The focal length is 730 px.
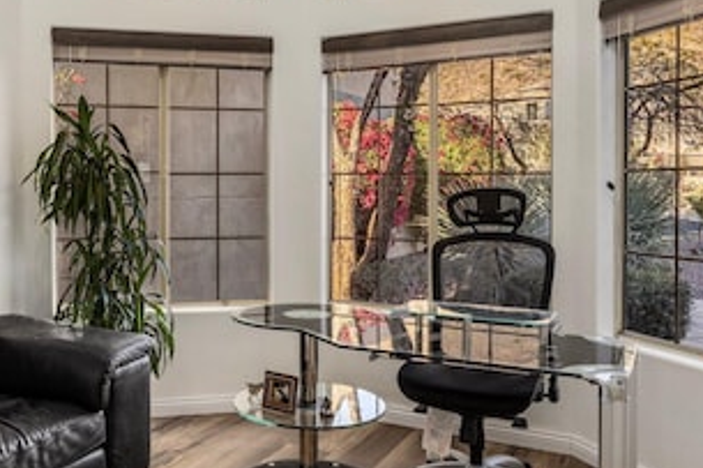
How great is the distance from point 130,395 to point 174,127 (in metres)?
1.68

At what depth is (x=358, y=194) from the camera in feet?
13.9

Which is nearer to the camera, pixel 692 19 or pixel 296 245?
pixel 692 19

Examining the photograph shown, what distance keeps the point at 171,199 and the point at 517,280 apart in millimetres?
1898

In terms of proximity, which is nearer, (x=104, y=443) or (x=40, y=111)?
(x=104, y=443)

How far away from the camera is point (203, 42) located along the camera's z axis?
12.8ft

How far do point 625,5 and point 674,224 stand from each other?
0.98 m

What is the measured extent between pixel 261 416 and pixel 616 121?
7.09 ft

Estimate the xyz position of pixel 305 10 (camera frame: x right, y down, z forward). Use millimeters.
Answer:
(-278, -1289, 4138)

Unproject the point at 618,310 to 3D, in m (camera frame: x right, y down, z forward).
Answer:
(1.21, 0.35, 3.71)

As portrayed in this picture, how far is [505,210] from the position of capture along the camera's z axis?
3.30 metres

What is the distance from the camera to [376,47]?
400 cm

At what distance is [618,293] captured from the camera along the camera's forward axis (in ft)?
12.2

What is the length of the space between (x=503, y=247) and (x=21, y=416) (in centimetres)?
211

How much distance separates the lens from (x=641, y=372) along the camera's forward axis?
11.3 feet

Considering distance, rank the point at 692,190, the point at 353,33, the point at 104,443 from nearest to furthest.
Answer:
1. the point at 104,443
2. the point at 692,190
3. the point at 353,33

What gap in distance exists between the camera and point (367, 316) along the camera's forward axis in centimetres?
317

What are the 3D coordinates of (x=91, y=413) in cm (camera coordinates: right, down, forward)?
(-103, 71, 276)

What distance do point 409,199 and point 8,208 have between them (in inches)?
85.8

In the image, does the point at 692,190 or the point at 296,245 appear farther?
the point at 296,245

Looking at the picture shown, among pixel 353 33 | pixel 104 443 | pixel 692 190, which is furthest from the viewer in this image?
pixel 353 33

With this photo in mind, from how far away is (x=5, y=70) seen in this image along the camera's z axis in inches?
137

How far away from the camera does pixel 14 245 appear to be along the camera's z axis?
3.61 meters
